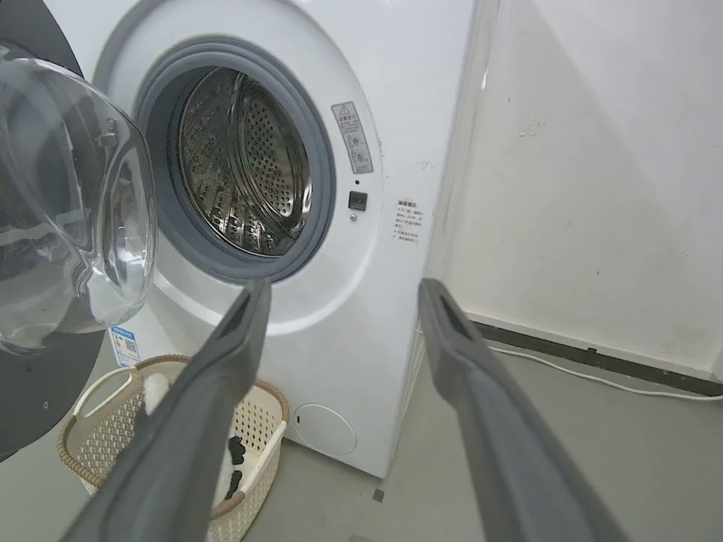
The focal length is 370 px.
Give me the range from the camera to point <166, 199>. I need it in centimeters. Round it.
About 57 centimeters
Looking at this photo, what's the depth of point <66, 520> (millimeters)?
About 504 millimeters
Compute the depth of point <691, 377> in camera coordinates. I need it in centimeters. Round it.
About 90 centimeters
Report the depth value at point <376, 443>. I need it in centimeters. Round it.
About 58 centimeters
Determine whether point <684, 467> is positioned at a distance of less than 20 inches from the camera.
No
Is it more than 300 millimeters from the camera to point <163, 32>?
Yes
